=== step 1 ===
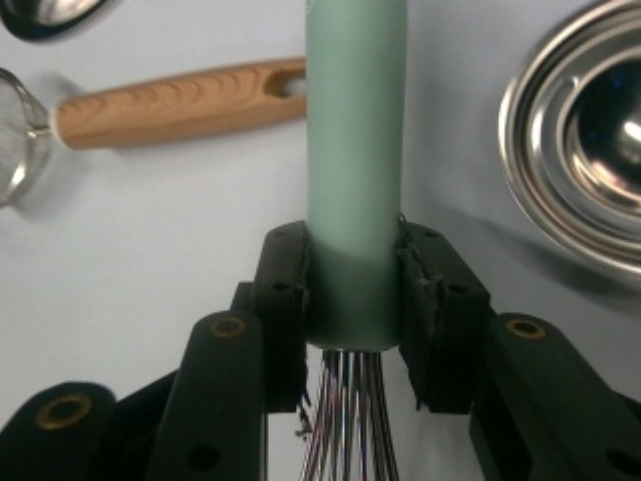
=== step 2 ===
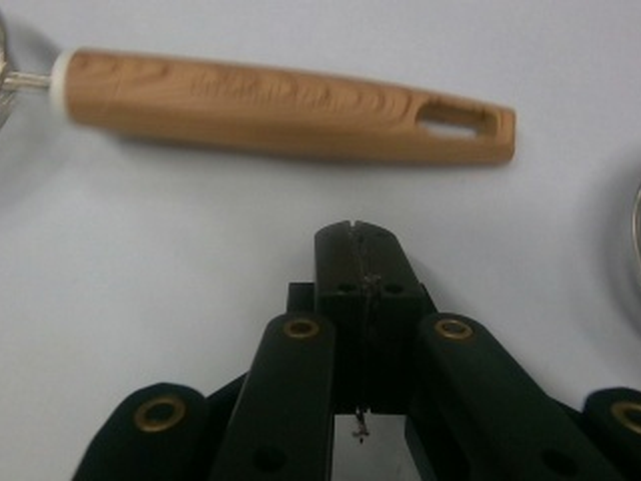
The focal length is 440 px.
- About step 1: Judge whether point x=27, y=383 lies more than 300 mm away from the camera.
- Nope
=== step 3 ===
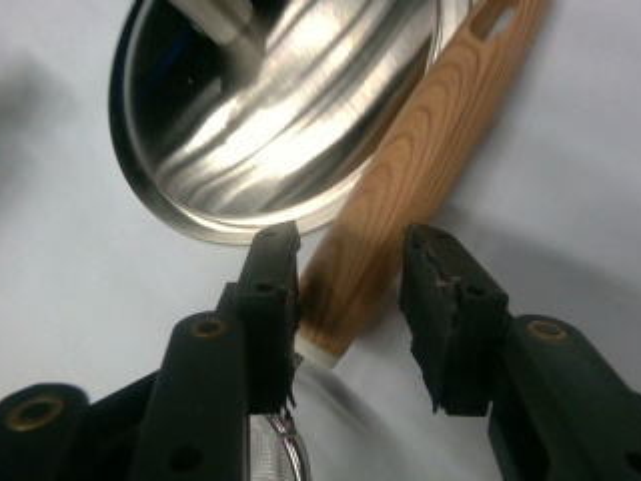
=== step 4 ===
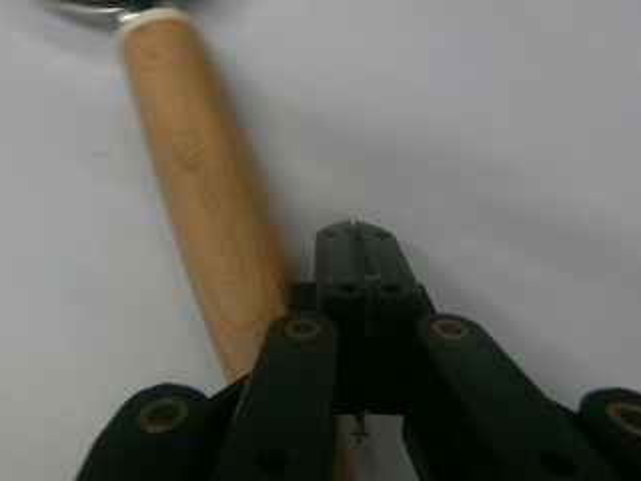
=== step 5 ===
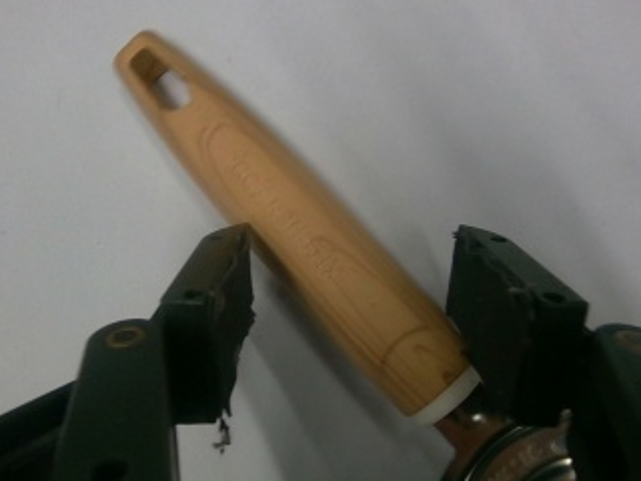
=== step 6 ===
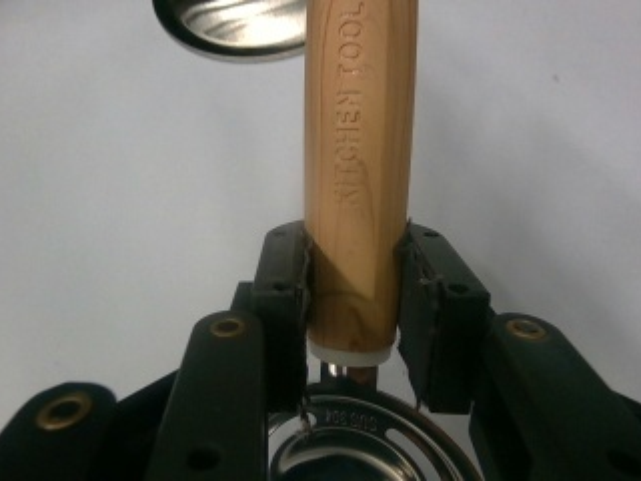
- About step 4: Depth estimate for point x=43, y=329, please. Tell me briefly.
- Close to 113 mm.
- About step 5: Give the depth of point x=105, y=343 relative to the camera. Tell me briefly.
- 60 mm.
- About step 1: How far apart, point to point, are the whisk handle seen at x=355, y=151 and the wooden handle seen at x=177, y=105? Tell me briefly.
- About 94 mm, straight-line.
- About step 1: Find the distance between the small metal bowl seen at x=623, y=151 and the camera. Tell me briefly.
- About 106 mm.
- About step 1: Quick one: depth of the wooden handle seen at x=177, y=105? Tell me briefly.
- I'd estimate 155 mm.
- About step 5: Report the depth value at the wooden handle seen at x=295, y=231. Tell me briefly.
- Roughly 104 mm from the viewpoint.
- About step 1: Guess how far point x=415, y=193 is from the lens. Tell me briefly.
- Looks like 137 mm.
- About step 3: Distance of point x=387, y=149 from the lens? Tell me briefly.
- Its depth is about 105 mm.
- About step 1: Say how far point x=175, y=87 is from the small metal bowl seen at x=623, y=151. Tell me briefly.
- Estimated: 139 mm.
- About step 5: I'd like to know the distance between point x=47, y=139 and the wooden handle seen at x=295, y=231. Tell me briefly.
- Roughly 82 mm in a straight line.
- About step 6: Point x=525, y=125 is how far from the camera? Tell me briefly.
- The camera is 184 mm from point x=525, y=125.
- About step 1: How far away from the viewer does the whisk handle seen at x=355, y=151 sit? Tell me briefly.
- It's 88 mm away.
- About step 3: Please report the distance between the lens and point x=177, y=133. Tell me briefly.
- It's 166 mm away.
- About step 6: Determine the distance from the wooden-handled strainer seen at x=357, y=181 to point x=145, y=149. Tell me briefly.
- Roughly 157 mm in a straight line.
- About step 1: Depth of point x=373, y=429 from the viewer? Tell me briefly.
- Estimated at 98 mm.
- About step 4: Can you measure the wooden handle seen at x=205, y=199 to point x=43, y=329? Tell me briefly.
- Roughly 56 mm in a straight line.
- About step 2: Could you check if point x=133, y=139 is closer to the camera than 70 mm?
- Nope
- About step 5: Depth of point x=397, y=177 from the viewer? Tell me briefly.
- 120 mm from the camera.
